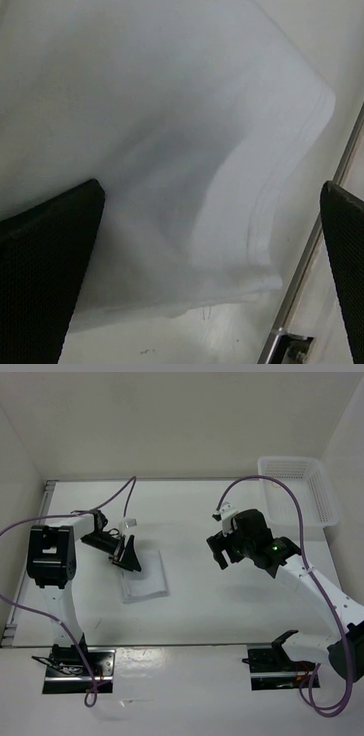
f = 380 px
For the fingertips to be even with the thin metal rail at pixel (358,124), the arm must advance 19.2 centimetres.
